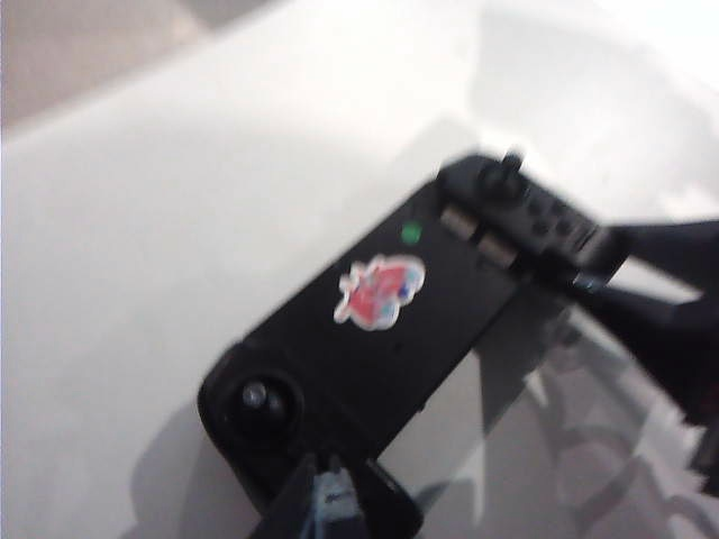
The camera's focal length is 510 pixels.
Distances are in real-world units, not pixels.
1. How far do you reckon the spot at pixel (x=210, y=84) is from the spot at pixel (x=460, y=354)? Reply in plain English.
Straight-line distance, the spot at pixel (x=210, y=84) to the spot at pixel (x=460, y=354): 22.5 centimetres.
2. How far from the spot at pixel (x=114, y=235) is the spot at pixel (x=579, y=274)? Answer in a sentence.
Going straight from the spot at pixel (x=579, y=274) to the spot at pixel (x=114, y=235) covers 24.3 centimetres.
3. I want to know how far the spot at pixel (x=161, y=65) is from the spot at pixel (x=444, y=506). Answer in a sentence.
Taking depth into account, the spot at pixel (x=161, y=65) and the spot at pixel (x=444, y=506) are 30.0 centimetres apart.
